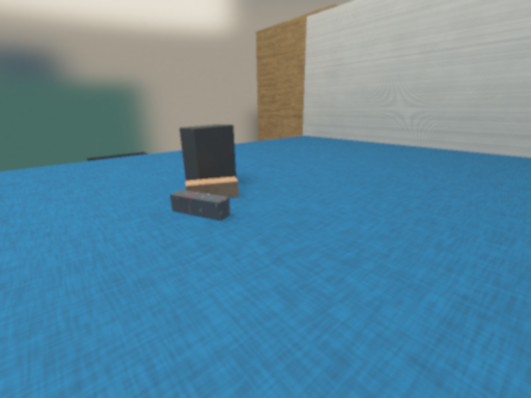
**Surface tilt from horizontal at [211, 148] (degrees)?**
About 90 deg.

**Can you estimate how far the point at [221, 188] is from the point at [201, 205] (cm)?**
About 5.9 centimeters.

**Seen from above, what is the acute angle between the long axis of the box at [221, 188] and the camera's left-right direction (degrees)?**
About 16 deg.

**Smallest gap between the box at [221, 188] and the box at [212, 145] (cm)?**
About 0.9 centimeters.

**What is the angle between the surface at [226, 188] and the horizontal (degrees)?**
About 89 deg.

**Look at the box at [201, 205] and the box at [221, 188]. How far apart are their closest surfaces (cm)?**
About 1.2 centimeters.

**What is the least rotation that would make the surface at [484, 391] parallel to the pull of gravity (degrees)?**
About 90 deg.

